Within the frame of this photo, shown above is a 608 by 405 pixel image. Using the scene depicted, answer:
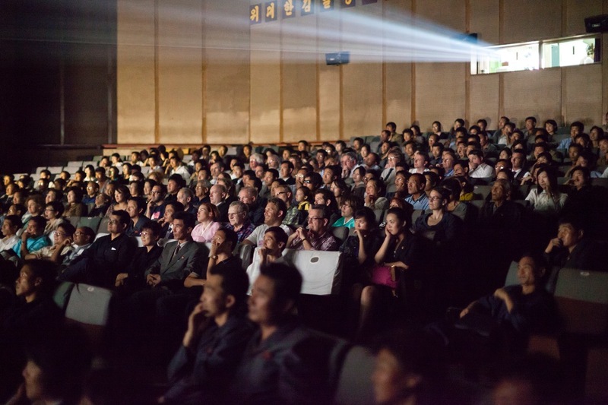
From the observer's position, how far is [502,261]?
12.3ft

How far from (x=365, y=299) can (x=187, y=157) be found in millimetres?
6596

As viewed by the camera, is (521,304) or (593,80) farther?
(593,80)

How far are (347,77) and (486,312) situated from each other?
715 centimetres

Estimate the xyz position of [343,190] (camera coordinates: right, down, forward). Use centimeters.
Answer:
(28, -9, 447)

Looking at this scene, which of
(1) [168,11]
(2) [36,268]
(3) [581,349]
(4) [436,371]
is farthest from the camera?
(1) [168,11]

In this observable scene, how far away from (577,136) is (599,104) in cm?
224

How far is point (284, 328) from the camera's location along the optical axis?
1.74 m

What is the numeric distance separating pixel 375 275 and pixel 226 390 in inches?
57.7

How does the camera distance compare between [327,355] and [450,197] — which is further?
[450,197]

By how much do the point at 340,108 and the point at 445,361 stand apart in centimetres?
800

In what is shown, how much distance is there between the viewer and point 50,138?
10.3 meters

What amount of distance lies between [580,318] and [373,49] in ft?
23.6

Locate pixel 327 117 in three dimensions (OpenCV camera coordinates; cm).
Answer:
(35, -127, 949)

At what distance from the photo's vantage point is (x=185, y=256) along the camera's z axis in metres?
3.41

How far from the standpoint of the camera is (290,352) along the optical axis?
167cm

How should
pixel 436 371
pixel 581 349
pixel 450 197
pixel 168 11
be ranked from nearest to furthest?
pixel 436 371 → pixel 581 349 → pixel 450 197 → pixel 168 11

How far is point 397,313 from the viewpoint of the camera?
9.87 feet

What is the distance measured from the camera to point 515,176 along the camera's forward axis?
4.98m

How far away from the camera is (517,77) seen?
7996mm

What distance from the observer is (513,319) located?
2295 millimetres

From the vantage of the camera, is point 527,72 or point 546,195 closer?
point 546,195

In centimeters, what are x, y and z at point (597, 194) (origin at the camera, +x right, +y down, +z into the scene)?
(179, -5, 388)
